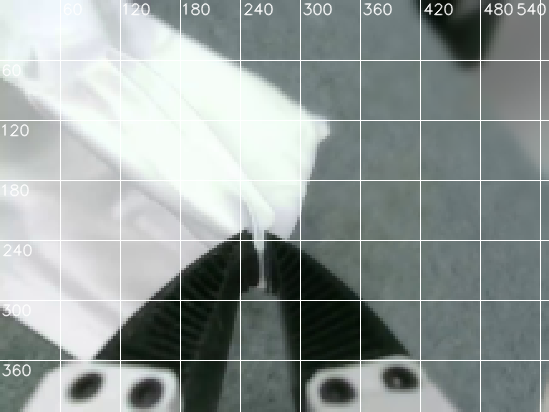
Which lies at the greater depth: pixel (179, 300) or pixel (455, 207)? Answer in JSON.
{"result": "pixel (455, 207)"}
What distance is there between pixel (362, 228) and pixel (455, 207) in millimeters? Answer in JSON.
{"result_mm": 128}
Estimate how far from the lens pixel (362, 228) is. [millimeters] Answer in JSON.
{"result_mm": 342}
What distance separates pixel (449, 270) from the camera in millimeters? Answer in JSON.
{"result_mm": 392}
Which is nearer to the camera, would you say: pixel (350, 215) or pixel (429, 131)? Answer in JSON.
{"result": "pixel (350, 215)"}
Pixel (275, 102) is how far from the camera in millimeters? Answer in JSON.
{"result_mm": 300}
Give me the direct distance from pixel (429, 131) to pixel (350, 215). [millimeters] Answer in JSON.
{"result_mm": 136}
